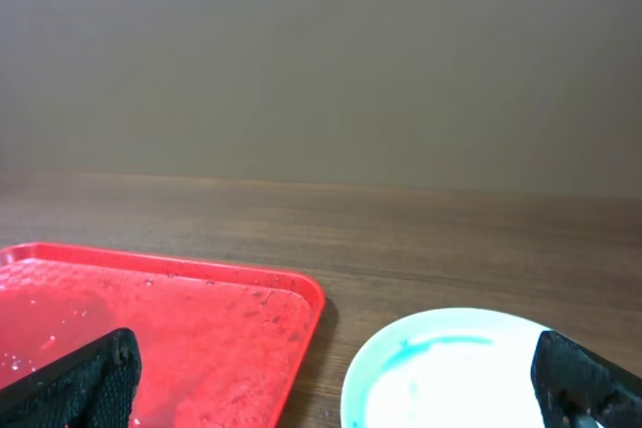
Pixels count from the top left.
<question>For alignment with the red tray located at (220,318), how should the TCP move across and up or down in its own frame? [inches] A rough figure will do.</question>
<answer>Left by 4 in; down by 7 in.</answer>
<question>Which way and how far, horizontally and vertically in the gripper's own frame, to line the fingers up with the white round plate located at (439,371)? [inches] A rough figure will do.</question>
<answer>Right by 3 in; down by 7 in.</answer>
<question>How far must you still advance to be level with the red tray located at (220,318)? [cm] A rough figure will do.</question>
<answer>22 cm.</answer>
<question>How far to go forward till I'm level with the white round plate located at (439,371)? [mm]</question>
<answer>151 mm.</answer>
